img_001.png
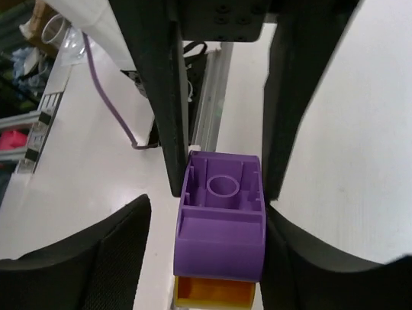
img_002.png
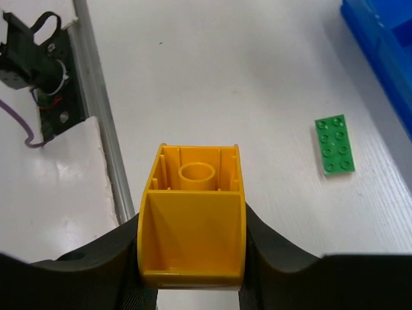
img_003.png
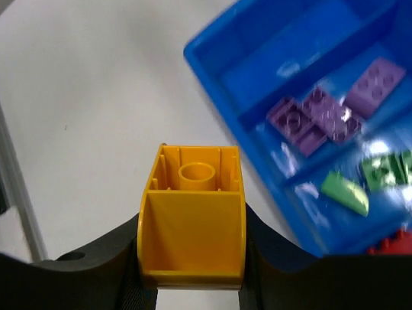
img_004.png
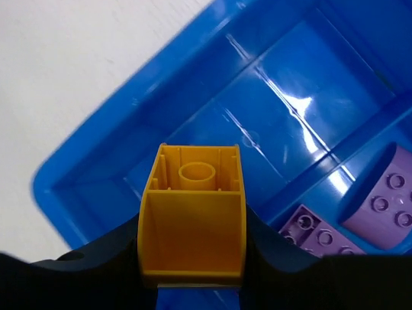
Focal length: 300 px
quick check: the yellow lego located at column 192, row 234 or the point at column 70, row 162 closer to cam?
yellow lego located at column 192, row 234

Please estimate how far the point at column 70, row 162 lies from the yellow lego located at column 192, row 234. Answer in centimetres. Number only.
7.4

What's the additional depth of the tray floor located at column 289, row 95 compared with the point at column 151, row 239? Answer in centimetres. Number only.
10.6

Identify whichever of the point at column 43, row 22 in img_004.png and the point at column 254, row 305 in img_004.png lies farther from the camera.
point at column 43, row 22 in img_004.png

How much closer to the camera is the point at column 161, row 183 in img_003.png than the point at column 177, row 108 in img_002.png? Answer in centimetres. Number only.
33.2

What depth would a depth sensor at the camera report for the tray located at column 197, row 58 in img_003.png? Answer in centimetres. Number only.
32.6

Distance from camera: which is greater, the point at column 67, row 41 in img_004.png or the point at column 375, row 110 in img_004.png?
point at column 67, row 41 in img_004.png

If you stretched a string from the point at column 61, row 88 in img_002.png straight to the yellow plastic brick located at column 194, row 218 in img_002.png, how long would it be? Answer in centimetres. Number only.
53.1

